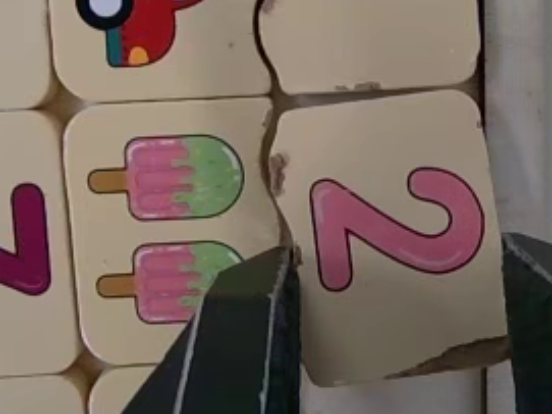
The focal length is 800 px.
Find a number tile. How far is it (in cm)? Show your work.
Location: (388, 207)
Edge pixels: (370, 101), (408, 373)
Size in the image = √((408 - 370)² + (373 - 101)²) = 275 px
Physical size ≈ 3.4 cm
Depth = focal length × physical size / size in the image = 800 × 3.4 / 275 = 9.9 cm
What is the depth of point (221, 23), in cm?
10.0
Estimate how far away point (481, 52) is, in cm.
10.5
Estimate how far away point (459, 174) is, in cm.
9.7
